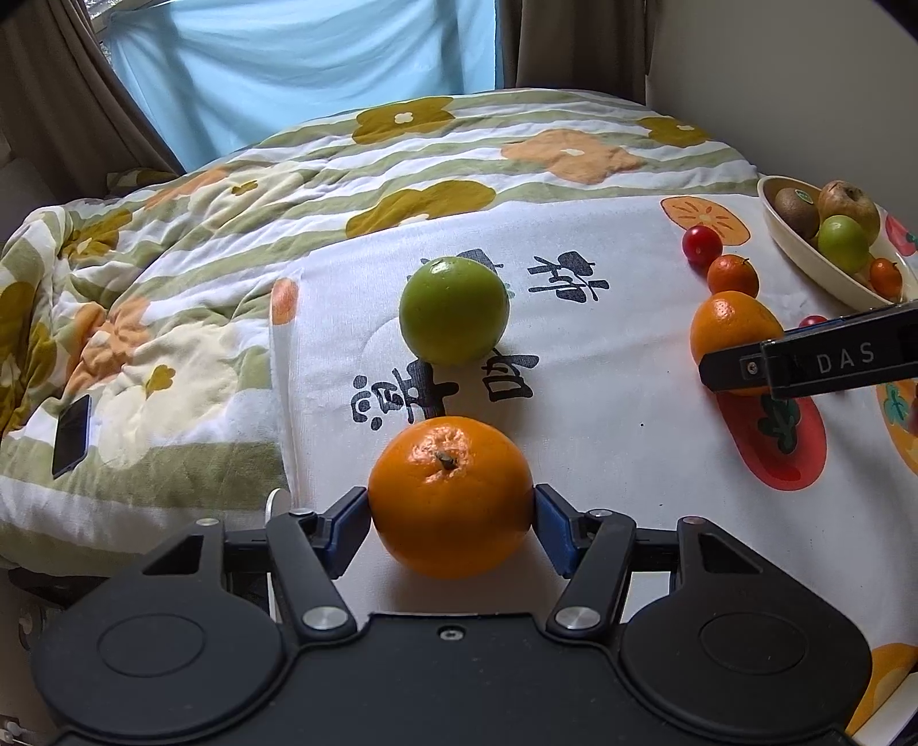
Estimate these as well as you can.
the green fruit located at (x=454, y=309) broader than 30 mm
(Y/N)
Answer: Y
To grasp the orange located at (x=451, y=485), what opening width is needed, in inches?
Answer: Around 2.1 in across.
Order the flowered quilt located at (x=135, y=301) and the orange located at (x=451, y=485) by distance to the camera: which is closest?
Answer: The orange is closer.
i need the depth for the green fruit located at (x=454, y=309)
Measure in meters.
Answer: It's 0.193 m away.
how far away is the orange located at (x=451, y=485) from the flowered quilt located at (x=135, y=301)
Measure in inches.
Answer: 31.9 in
